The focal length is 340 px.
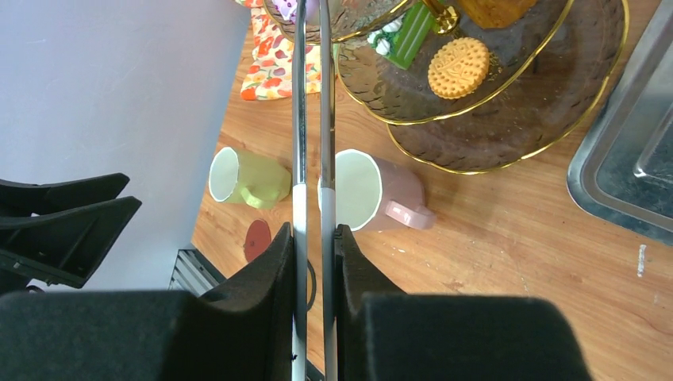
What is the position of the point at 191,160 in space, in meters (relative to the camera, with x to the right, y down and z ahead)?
(-0.321, -0.063, 0.773)

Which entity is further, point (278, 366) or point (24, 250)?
point (24, 250)

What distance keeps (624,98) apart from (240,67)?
66.0 cm

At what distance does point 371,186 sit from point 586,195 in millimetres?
192

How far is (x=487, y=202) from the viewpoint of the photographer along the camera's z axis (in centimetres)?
35.7

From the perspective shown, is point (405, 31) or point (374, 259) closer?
point (405, 31)

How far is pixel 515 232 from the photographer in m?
0.336

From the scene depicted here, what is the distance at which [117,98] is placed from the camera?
642 millimetres

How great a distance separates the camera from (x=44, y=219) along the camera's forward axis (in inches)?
10.64

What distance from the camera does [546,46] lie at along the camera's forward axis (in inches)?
13.16

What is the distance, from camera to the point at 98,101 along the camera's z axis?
62.3 cm

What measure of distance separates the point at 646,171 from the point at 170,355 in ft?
1.192

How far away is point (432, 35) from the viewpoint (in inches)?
11.32

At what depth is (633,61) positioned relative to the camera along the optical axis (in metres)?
0.285

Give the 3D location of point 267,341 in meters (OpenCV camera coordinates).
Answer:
(-0.012, 0.027, 0.061)

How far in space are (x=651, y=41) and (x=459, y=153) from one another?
0.582 ft

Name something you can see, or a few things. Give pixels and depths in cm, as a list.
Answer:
- orange biscuit (457, 67): 26.4 cm
- yellow-green mug (249, 178): 49.3 cm

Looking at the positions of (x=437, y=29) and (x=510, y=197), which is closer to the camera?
(x=437, y=29)
